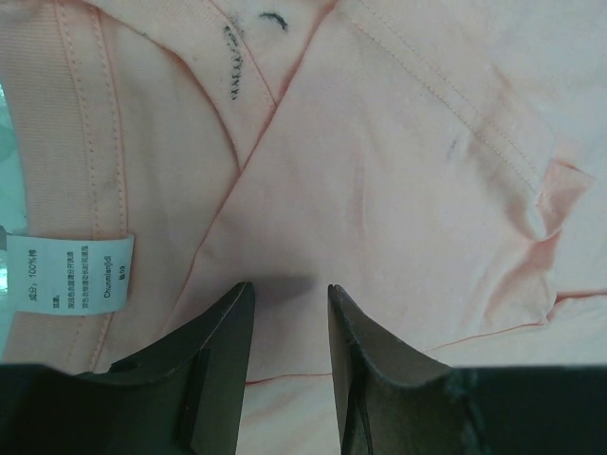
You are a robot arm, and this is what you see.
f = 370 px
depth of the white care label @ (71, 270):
12.3 cm
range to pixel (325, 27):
13.3 cm
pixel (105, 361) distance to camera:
13.5 cm
